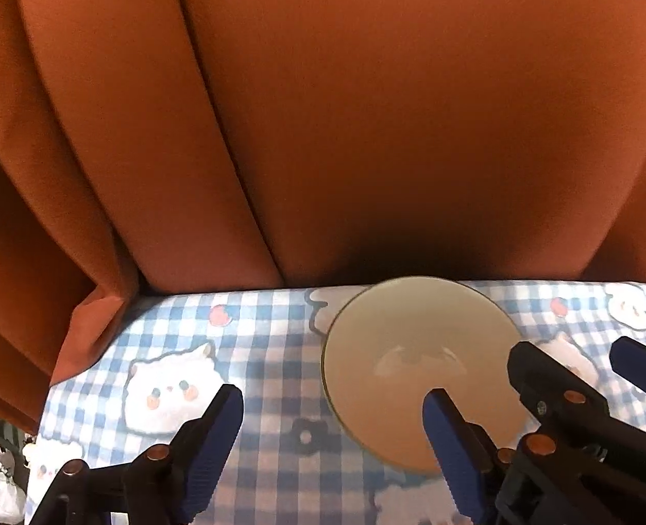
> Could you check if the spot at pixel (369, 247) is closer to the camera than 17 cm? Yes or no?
No
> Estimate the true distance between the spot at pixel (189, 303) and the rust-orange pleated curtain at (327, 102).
Approximately 22.1 cm
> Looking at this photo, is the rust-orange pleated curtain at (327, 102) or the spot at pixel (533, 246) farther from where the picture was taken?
The spot at pixel (533, 246)
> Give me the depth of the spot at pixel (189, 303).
Approximately 28.9 cm
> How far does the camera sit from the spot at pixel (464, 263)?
Approximately 27.6 cm
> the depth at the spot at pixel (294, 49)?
Approximately 14.1 cm
